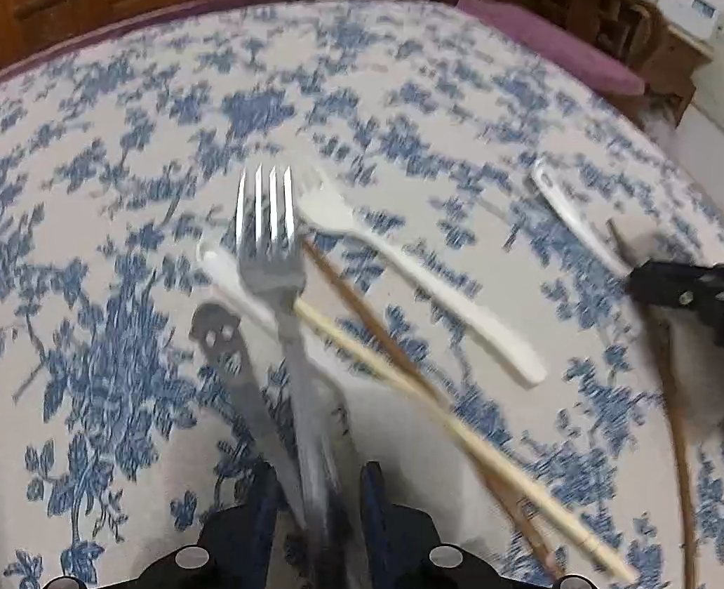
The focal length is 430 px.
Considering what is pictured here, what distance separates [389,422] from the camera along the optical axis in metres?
0.136

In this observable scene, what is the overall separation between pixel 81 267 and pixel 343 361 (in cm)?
12.9

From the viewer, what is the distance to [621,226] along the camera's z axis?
23.7 centimetres

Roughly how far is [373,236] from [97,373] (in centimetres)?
12.8

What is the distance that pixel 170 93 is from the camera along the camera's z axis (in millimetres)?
279

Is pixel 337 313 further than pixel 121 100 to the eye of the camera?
No

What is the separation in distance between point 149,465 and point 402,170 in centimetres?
19.0

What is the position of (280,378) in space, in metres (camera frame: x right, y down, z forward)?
(-0.029, 0.029, 0.149)

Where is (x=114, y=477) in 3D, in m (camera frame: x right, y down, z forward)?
(-0.083, 0.059, 0.118)

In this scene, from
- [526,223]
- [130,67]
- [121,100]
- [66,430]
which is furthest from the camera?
[130,67]

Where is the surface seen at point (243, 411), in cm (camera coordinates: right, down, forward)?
(-4.0, 3.9, 13.9)

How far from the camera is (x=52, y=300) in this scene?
0.158 meters

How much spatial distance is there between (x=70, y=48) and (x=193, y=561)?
1036 millimetres

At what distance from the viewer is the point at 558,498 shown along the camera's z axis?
13.1 centimetres

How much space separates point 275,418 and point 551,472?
10.2 cm

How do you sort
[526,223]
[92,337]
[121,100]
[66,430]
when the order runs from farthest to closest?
[121,100] > [526,223] > [92,337] > [66,430]

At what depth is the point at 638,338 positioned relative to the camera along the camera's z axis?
184 millimetres

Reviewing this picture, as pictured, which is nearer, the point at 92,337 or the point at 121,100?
the point at 92,337

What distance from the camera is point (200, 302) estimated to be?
0.540 feet

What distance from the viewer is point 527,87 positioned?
0.352 m

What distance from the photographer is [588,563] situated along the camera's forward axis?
117 mm

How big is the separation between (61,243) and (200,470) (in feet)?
0.464

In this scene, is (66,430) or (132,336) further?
(132,336)
